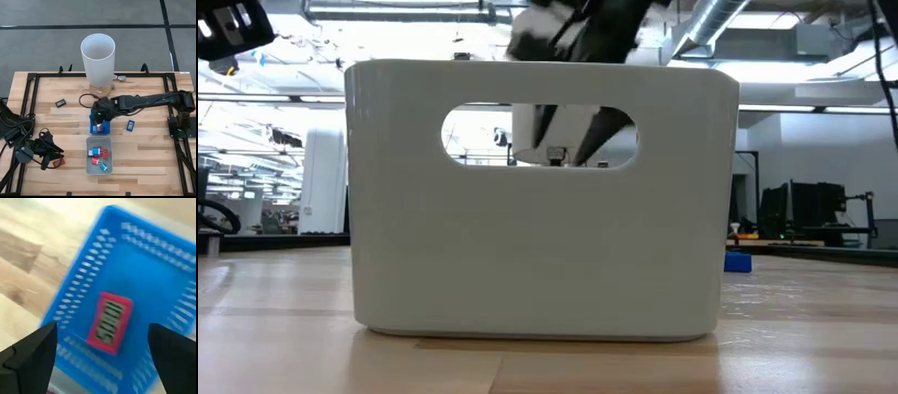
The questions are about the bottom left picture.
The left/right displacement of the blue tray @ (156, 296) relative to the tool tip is 6.7 cm to the right.
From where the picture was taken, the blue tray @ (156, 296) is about 21.1 cm away.
